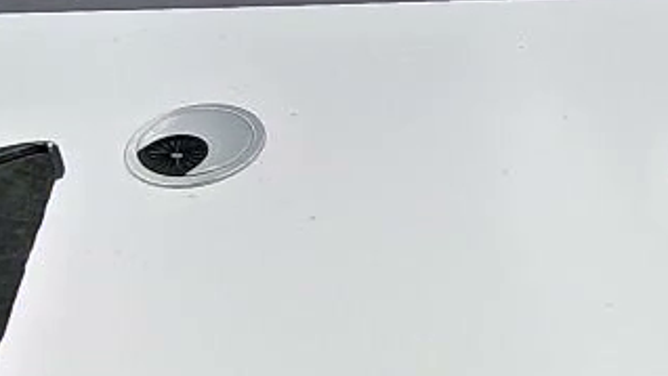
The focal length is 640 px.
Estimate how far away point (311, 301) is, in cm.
21.1
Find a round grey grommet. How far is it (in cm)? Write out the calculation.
Pixel: (194, 145)
Edges: (124, 154), (264, 137)
Size in the image = sqrt((264 - 124)**2 + (154 - 137)**2) = 141 px
Physical size ~ 6.0 cm
Distance = focal length * physical size / size in the image = 640 * 6.0 / 141 = 27.2 cm
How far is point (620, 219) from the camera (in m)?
0.24
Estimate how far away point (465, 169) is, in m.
0.26
